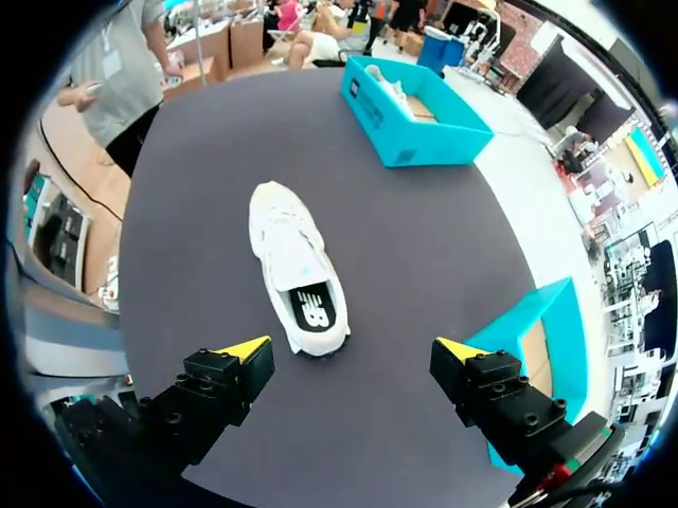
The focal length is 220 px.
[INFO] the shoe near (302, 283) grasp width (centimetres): 8.7
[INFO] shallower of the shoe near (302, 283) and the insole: shoe
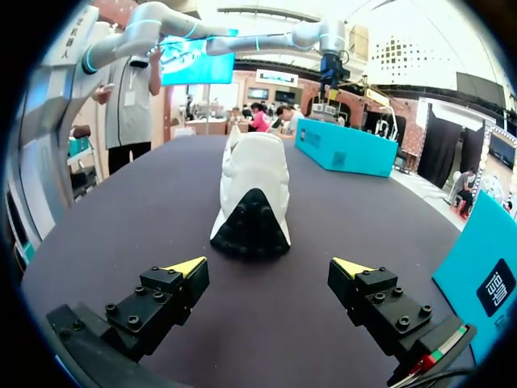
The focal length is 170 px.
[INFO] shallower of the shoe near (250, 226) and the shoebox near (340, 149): shoe
